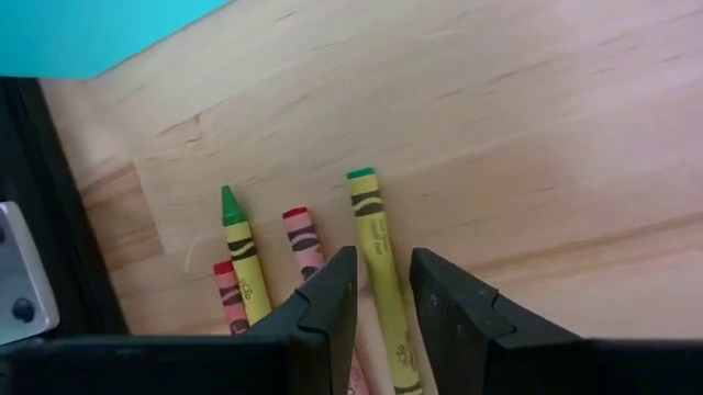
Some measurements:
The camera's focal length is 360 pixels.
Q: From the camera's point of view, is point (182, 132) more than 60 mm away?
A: yes
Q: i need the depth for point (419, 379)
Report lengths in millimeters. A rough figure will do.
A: I'd estimate 110 mm.
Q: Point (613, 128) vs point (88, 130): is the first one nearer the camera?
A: yes
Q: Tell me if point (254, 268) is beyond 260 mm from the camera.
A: no
